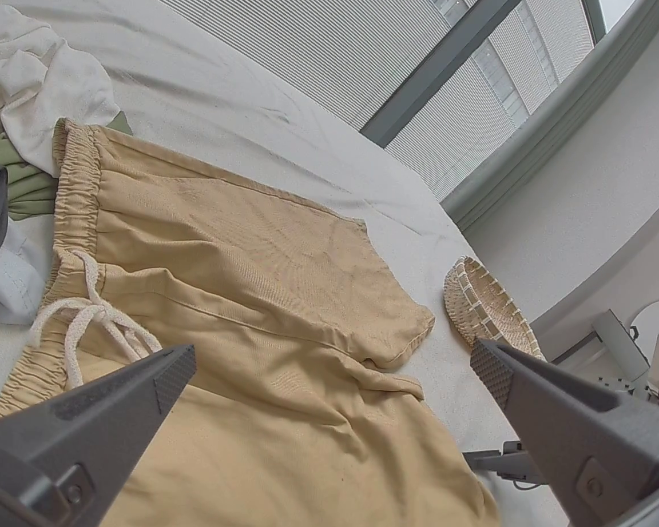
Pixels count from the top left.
which farther the surface at 249,431 vs the surface at 375,116	surface at 375,116
the surface at 551,333 depth from viewpoint (cm)	202.0
point-to-point distance the surface at 404,348–the surface at 375,116 (cm)	128.7
